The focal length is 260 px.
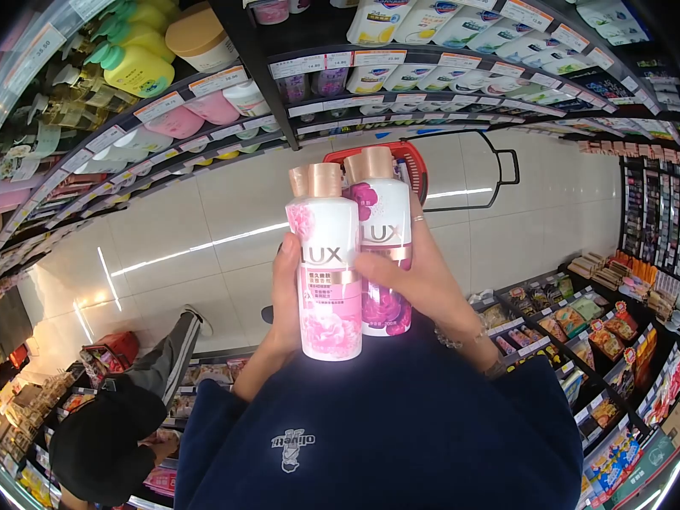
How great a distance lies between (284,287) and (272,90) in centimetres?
41.2

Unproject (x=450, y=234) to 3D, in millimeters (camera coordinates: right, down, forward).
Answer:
(690, -133, 1533)

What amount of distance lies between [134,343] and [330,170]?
2.185 m

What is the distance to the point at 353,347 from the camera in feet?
0.749

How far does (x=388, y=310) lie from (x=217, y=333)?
5.361 feet

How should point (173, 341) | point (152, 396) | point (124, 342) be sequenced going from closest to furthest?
point (152, 396)
point (173, 341)
point (124, 342)

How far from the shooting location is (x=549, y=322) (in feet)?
3.930

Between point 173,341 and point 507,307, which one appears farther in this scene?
point 507,307

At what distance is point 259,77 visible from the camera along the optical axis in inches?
13.21

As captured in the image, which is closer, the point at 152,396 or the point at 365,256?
the point at 365,256

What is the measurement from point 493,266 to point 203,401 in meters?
1.900

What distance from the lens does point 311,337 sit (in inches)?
8.97

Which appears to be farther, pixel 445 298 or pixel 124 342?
pixel 124 342

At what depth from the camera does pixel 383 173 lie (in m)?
0.216

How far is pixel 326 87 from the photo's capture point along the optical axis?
54.7 centimetres

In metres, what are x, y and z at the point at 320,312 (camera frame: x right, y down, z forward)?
(-0.017, 0.048, 0.218)

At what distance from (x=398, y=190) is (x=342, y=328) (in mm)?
129

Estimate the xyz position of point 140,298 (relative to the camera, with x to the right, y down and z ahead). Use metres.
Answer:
(-1.452, 0.296, 1.471)

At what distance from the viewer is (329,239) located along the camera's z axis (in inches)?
8.07

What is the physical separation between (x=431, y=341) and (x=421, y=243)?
5.31 inches

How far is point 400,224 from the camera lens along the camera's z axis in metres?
0.223

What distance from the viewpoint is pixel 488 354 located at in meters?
0.298

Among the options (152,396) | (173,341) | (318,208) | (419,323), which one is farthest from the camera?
(173,341)
